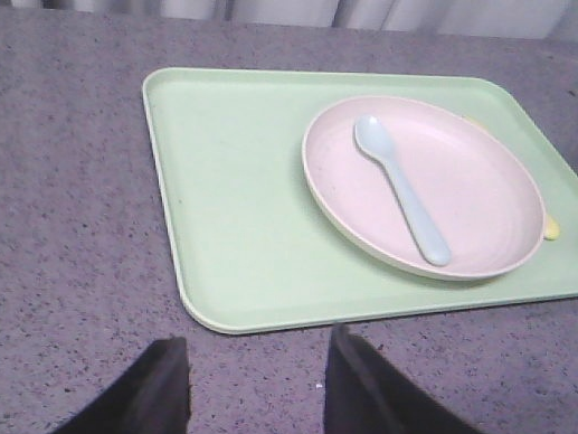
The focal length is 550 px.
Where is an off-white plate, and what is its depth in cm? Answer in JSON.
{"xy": [477, 192], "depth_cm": 46.9}
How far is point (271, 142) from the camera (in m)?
0.47
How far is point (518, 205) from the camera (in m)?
0.45
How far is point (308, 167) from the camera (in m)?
0.42
